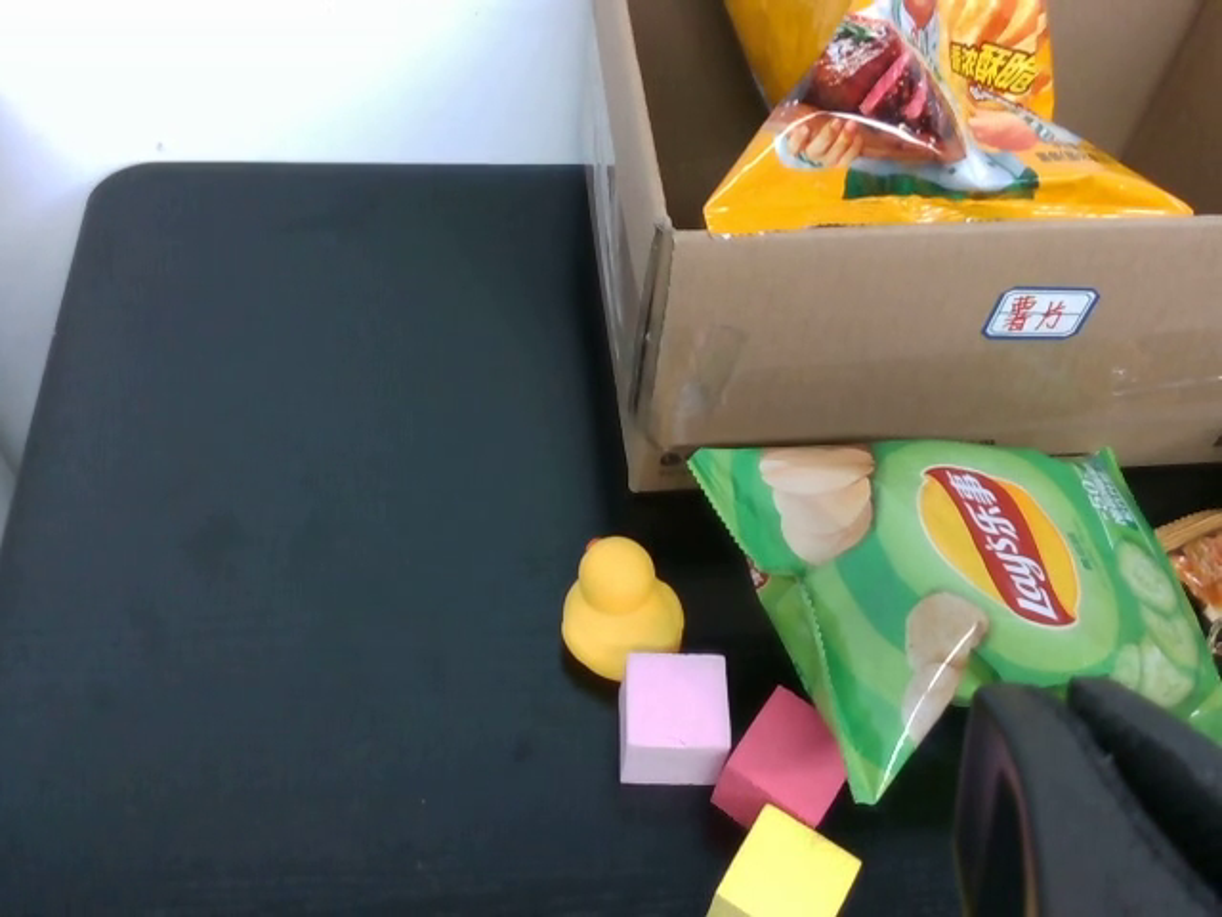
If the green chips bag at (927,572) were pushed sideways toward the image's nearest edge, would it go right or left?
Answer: Right
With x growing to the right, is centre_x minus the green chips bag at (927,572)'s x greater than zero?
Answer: No
